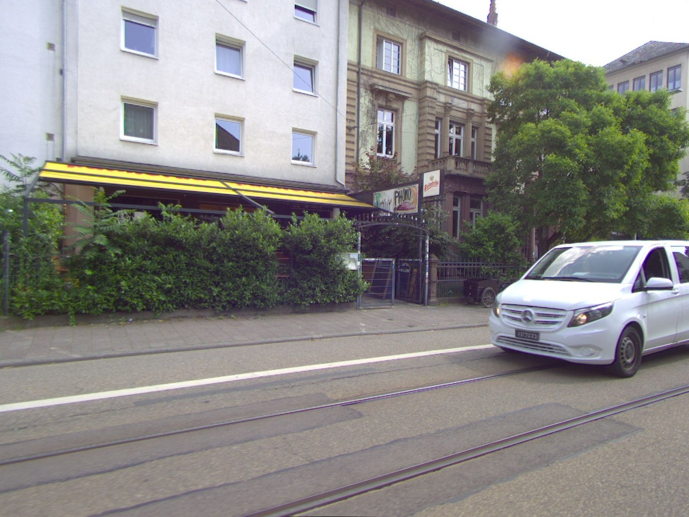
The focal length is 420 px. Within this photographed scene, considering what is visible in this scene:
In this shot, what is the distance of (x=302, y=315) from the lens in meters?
10.4

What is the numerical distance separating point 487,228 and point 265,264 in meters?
8.71

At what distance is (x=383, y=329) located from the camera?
956 centimetres

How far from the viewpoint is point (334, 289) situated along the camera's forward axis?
459 inches

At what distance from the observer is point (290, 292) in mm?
11162

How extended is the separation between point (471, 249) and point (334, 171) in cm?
677

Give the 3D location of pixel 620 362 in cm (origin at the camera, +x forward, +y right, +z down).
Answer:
(636, 406, 148)

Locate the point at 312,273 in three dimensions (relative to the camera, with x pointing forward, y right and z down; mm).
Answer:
(11290, -849, 383)

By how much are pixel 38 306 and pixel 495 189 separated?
52.4 feet

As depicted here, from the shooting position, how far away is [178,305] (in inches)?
384

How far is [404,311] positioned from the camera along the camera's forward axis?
1195 cm

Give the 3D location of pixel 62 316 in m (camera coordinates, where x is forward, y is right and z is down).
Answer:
(8.51, -5.79, 1.13)

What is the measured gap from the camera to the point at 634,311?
6.03 metres

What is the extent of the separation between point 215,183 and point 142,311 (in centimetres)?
587

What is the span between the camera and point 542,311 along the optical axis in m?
6.68

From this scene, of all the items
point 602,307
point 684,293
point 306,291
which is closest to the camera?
point 602,307

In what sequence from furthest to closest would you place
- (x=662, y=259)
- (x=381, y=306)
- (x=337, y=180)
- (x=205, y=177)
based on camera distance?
(x=337, y=180)
(x=205, y=177)
(x=381, y=306)
(x=662, y=259)

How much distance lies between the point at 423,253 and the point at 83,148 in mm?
11452

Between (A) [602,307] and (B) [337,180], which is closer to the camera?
(A) [602,307]

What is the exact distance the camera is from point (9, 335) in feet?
23.9

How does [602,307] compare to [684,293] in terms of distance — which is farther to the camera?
[684,293]

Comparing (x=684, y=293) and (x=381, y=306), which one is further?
(x=381, y=306)

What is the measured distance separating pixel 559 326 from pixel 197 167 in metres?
13.2
